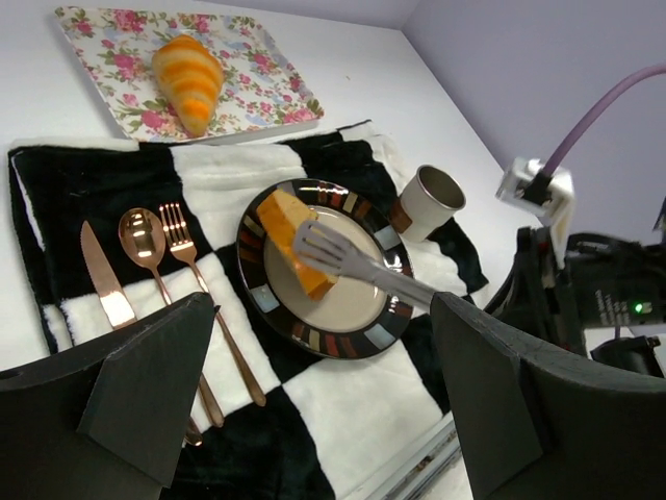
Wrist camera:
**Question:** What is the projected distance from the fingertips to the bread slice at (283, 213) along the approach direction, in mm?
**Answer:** About 208 mm.

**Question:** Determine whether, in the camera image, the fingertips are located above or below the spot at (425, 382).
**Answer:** Above.

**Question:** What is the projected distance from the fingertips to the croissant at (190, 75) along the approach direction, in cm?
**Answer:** About 37.8 cm.

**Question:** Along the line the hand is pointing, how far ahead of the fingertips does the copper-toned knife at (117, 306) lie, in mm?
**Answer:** About 99 mm.

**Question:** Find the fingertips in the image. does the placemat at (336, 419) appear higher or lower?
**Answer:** Lower.

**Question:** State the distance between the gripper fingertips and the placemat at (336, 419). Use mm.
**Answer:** About 278 mm.

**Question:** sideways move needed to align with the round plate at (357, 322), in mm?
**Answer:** 30 mm to the right.

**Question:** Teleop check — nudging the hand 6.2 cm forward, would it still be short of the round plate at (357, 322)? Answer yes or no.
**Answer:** Yes.

